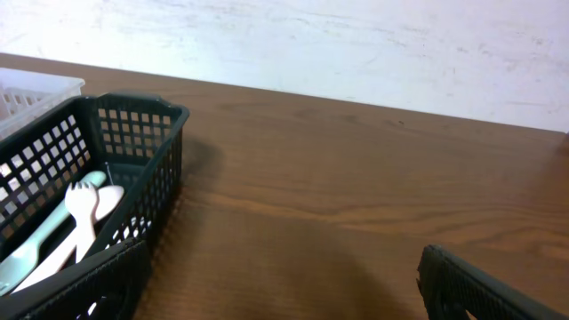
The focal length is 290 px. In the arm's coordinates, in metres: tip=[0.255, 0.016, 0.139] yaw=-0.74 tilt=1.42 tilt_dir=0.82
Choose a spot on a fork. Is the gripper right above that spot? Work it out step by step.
Fork: at (82, 196)
Going straight down, the gripper lands: below the image
Error right in the image ≈ -0.190 m
Error up in the image ≈ 0.152 m
Image right, in the arm's axes = (cos(yaw), sin(yaw)) = (cos(-0.74), sin(-0.74)) = (0.738, -0.674)
Image up, in the arm's axes = (-sin(yaw), cos(yaw)) = (0.674, 0.738)
Move = error right × image right + error up × image up = -0.190 × (0.738, -0.674) + 0.152 × (0.674, 0.738) = (-0.038, 0.240) m
Goal = tip + move = (0.255, 0.016) + (-0.038, 0.240) = (0.217, 0.256) m
Distance to move = √((-0.038)² + 0.240²) = 0.243 m
Lined up (within 0.02 m)? 0.243 ≥ 0.02, so no
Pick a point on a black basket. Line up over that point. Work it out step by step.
Black basket: at (111, 133)
Going straight down, the gripper lands: below the image
Error right in the image ≈ -0.194 m
Error up in the image ≈ 0.230 m
Image right, in the arm's axes = (cos(yaw), sin(yaw)) = (cos(-0.74), sin(-0.74)) = (0.738, -0.674)
Image up, in the arm's axes = (-sin(yaw), cos(yaw)) = (0.674, 0.738)
Move = error right × image right + error up × image up = -0.194 × (0.738, -0.674) + 0.230 × (0.674, 0.738) = (0.012, 0.300) m
Goal = tip + move = (0.255, 0.016) + (0.012, 0.300) = (0.267, 0.316) m
Distance to move = √(0.012² + 0.300²) = 0.300 m
Lined up to begin with (within 0.02 m)? 0.300 ≥ 0.02, so no
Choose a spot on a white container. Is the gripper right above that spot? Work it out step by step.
White container: at (32, 90)
Going straight down, the gripper lands: below the image
Error right in the image ≈ -0.288 m
Error up in the image ≈ 0.257 m
Image right, in the arm's axes = (cos(yaw), sin(yaw)) = (cos(-0.74), sin(-0.74)) = (0.738, -0.674)
Image up, in the arm's axes = (-sin(yaw), cos(yaw)) = (0.674, 0.738)
Move = error right × image right + error up × image up = -0.288 × (0.738, -0.674) + 0.257 × (0.674, 0.738) = (-0.039, 0.384) m
Goal = tip + move = (0.255, 0.016) + (-0.039, 0.384) = (0.216, 0.400) m
Distance to move = √((-0.039)² + 0.384²) = 0.386 m
Lined up (within 0.02 m)? 0.386 ≥ 0.02, so no
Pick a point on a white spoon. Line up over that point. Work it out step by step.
White spoon: at (111, 192)
Going straight down, the gripper lands: below the image
Error right in the image ≈ -0.173 m
Error up in the image ≈ 0.171 m
Image right, in the arm's axes = (cos(yaw), sin(yaw)) = (cos(-0.74), sin(-0.74)) = (0.738, -0.674)
Image up, in the arm's axes = (-sin(yaw), cos(yaw)) = (0.674, 0.738)
Move = error right × image right + error up × image up = -0.173 × (0.738, -0.674) + 0.171 × (0.674, 0.738) = (-0.012, 0.243) m
Goal = tip + move = (0.255, 0.016) + (-0.012, 0.243) = (0.243, 0.259) m
Distance to move = √((-0.012)² + 0.243²) = 0.243 m
Lined up to begin with (within 0.02 m)? 0.243 ≥ 0.02, so no
